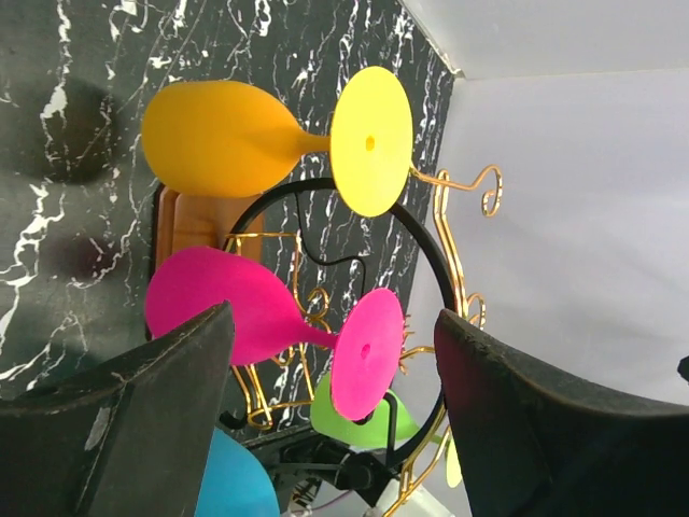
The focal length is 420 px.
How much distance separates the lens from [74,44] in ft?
1.074

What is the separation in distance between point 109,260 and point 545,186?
0.767 metres

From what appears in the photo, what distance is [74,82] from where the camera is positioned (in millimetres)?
332

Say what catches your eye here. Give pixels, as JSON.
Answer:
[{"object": "pink glass", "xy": [254, 309]}, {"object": "orange glass", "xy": [216, 141]}]

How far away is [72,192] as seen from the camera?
344 mm

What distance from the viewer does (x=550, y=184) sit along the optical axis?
81.2cm

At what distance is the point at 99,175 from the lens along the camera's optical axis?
1.176 feet

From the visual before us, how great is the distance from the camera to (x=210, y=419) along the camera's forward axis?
12.4 cm

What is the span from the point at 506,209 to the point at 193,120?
73.4cm

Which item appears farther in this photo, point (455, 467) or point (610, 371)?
point (610, 371)

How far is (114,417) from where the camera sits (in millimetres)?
71

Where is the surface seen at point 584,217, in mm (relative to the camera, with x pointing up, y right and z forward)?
(82, 456, 772)

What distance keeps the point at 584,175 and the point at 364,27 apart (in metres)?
0.488

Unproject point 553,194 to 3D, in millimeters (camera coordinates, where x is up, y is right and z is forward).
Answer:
(129, 417, 806)

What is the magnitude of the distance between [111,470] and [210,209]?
1.278ft

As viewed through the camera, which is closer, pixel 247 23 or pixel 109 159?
pixel 109 159

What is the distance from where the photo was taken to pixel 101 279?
0.375 m

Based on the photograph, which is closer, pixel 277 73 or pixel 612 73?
pixel 277 73
